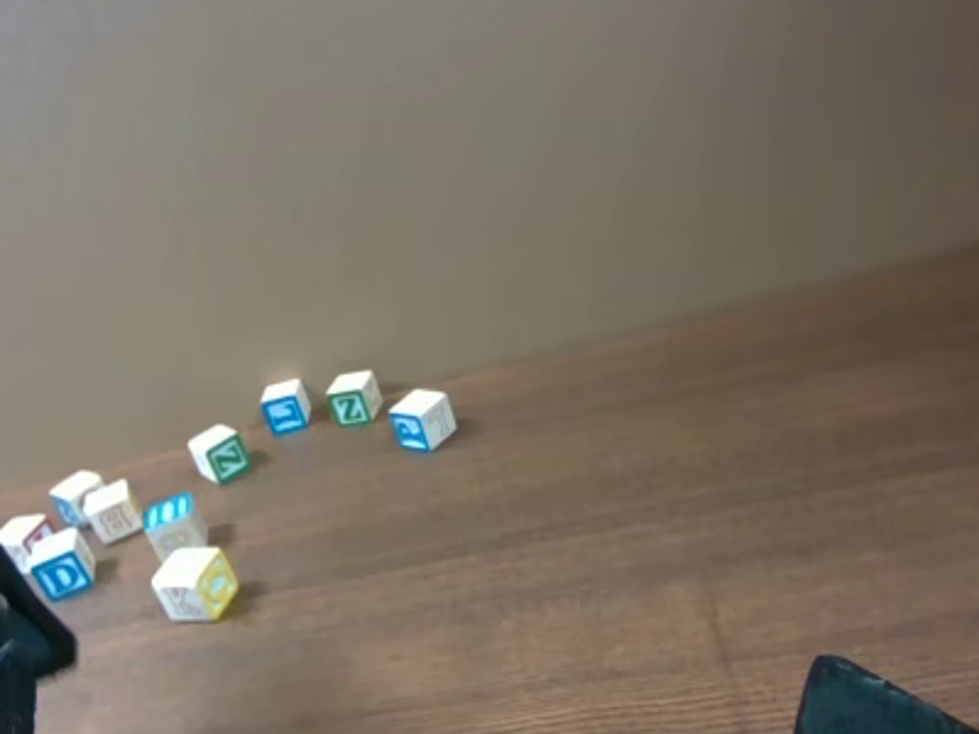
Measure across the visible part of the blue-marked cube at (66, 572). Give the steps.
Real size ≈ 3.8 cm
Endpoints: (49, 539), (76, 592)
Apparent size = √((76 - 49)² + (592 - 539)²) = 59 px
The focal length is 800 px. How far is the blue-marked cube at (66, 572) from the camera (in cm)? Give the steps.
Distance = focal length · real size / apparent size = 800 · 3.8 / 59 = 51.5 cm
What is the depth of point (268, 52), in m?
0.540
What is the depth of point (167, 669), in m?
0.413
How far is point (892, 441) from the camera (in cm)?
40.4
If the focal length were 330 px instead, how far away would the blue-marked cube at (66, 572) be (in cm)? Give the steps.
Distance = focal length · real size / apparent size = 330 · 3.8 / 59 = 21.3 cm
